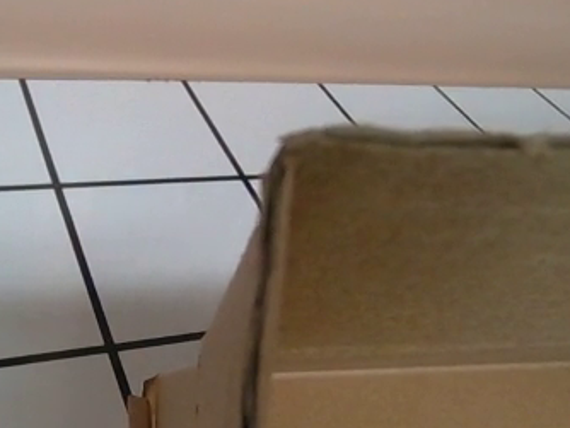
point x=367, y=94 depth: 48.1 cm.
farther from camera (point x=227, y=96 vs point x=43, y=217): Point x=227, y=96.
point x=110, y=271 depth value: 28.0 cm.
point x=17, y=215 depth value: 29.0 cm.
